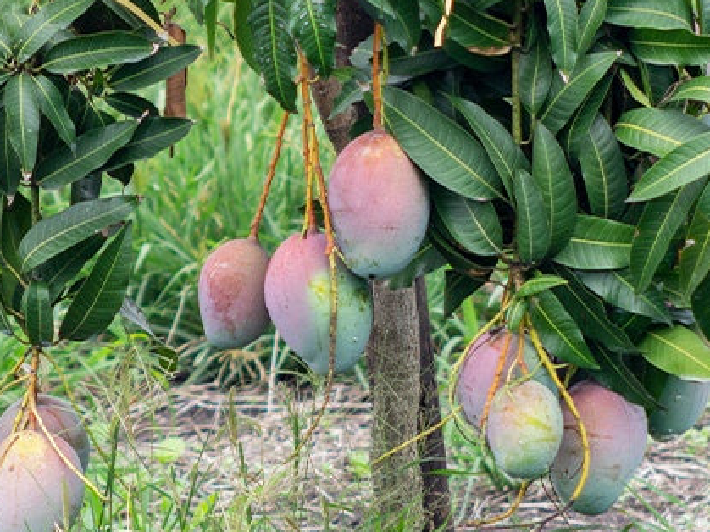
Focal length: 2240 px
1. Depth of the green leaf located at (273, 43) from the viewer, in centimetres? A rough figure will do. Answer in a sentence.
Along the camera's viewing axis, the green leaf located at (273, 43) is 180 centimetres out.
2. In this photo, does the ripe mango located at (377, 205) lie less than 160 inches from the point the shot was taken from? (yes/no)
Yes
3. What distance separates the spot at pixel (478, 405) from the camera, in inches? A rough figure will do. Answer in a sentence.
From the viewpoint of this photo, the spot at pixel (478, 405) is 78 inches away.
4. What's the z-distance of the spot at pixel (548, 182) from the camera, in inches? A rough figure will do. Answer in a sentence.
The camera sees the spot at pixel (548, 182) at a depth of 75 inches.
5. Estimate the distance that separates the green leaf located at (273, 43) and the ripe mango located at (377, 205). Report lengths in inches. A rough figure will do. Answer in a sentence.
The direct distance between the green leaf located at (273, 43) and the ripe mango located at (377, 205) works out to 7 inches.
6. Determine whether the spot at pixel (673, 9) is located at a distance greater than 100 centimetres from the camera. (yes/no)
Yes
